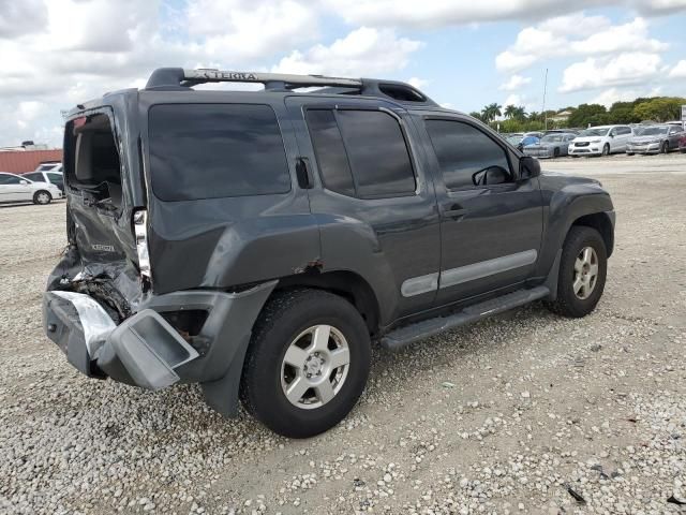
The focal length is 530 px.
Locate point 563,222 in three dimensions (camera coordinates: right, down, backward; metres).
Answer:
(1.80, -0.28, -4.37)

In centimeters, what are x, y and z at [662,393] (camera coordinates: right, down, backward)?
(201, 85, -336)

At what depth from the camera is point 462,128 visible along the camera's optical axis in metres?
3.88

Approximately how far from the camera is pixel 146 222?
255cm

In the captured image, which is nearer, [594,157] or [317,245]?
[317,245]

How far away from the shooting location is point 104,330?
2.82 m

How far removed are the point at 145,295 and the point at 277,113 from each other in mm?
1235

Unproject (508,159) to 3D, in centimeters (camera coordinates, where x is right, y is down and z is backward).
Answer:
(127, -75, -411)

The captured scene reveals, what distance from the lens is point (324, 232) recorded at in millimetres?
2955

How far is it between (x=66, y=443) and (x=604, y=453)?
298 cm

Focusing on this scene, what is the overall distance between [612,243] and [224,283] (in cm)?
388

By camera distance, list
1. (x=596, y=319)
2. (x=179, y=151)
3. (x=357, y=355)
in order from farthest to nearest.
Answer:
(x=596, y=319), (x=357, y=355), (x=179, y=151)

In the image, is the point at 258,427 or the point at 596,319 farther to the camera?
the point at 596,319

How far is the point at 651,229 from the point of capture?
866 cm

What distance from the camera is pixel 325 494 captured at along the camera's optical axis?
2.60 m

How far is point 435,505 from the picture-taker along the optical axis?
2486 millimetres

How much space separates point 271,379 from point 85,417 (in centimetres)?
143

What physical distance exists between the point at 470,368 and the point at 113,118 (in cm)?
280

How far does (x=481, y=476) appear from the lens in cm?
267

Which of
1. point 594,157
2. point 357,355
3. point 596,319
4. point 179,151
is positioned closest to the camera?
point 179,151

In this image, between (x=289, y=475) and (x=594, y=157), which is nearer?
(x=289, y=475)

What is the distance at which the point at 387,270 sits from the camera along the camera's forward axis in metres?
3.29

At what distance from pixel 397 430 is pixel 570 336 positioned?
199cm
